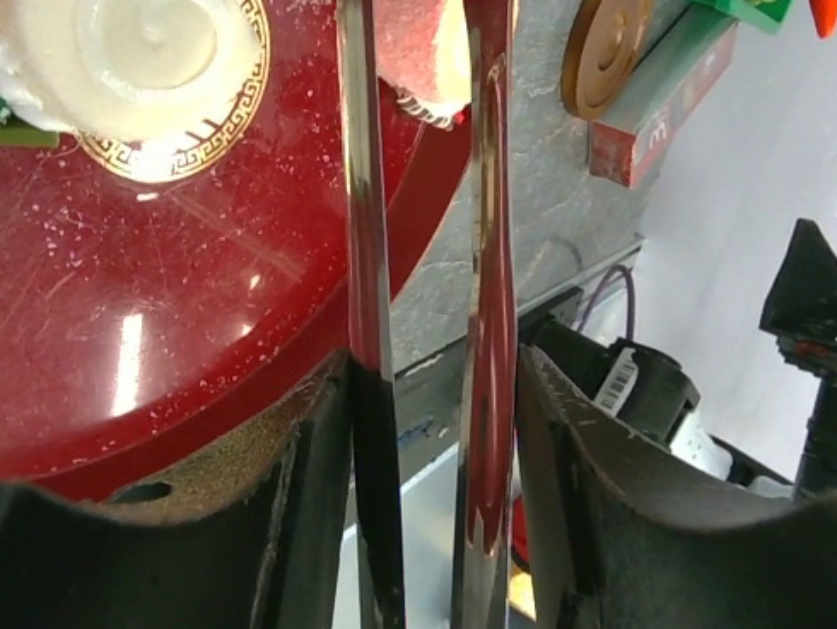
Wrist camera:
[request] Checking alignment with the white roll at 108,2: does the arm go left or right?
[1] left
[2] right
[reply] 1
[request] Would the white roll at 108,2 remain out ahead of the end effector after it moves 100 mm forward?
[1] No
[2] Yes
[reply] 1
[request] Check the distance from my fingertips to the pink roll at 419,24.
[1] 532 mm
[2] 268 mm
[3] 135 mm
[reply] 3
